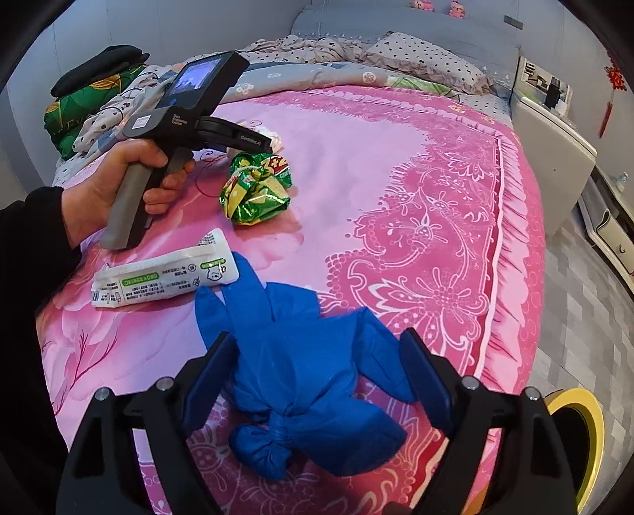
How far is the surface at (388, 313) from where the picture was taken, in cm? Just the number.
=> 13.8
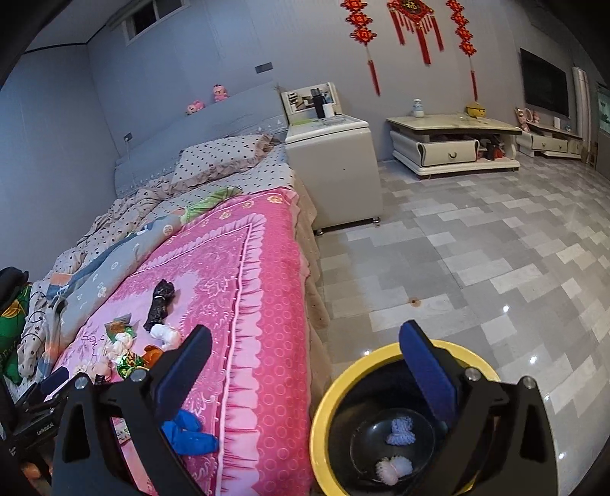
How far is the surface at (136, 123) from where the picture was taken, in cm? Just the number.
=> 176.6
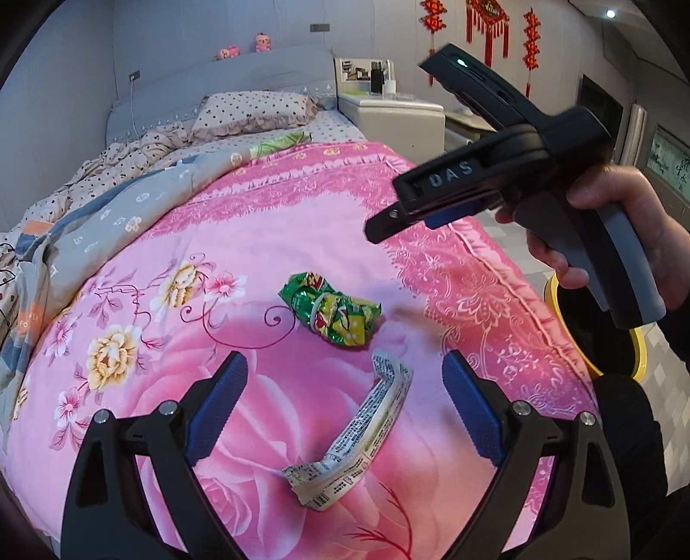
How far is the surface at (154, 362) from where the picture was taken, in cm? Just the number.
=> 22.7
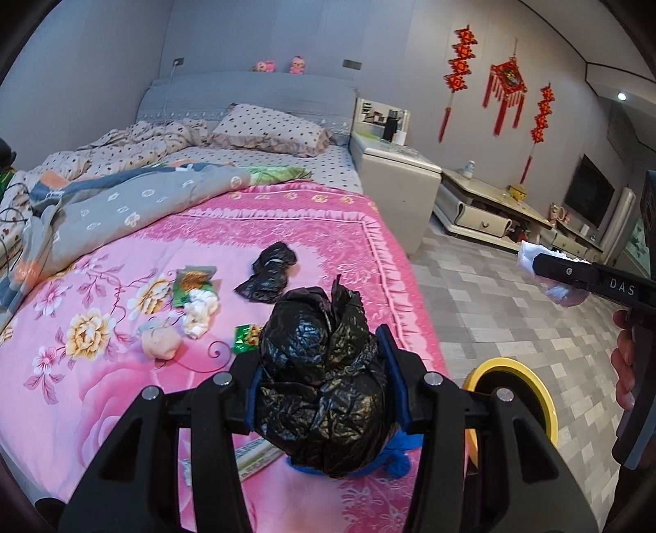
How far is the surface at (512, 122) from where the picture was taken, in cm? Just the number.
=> 185.7
